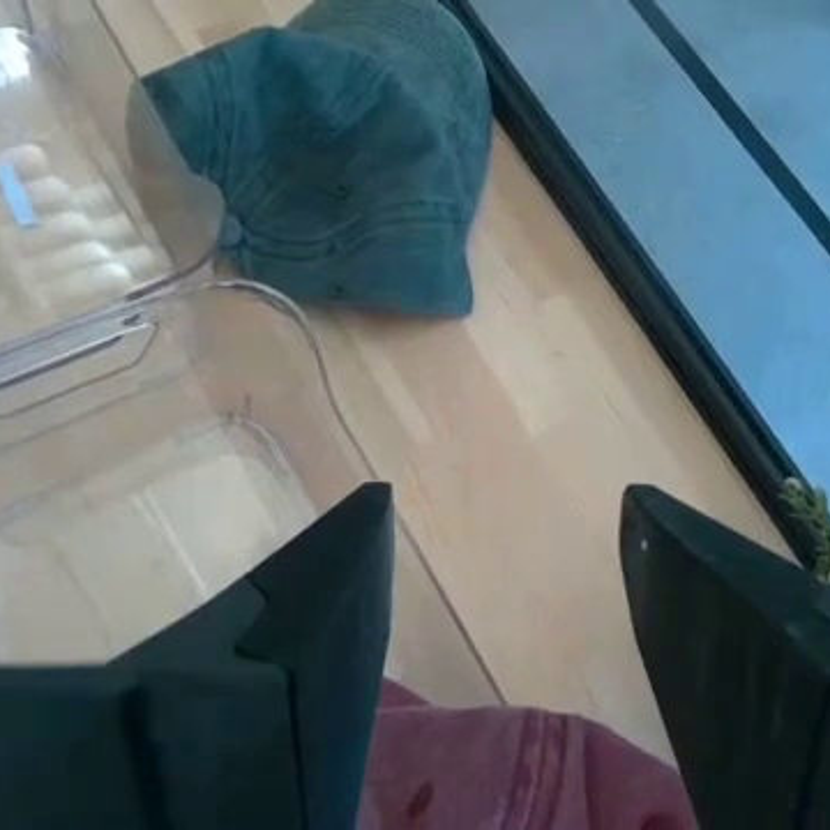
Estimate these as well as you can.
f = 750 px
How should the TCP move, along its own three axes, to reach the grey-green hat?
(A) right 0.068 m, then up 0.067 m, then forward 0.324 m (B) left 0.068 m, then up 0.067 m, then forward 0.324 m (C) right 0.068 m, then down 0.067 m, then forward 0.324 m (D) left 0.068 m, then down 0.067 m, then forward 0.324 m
(B)
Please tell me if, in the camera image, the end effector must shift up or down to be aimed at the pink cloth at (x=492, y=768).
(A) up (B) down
(B)
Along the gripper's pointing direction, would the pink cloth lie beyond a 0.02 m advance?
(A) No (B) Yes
(B)
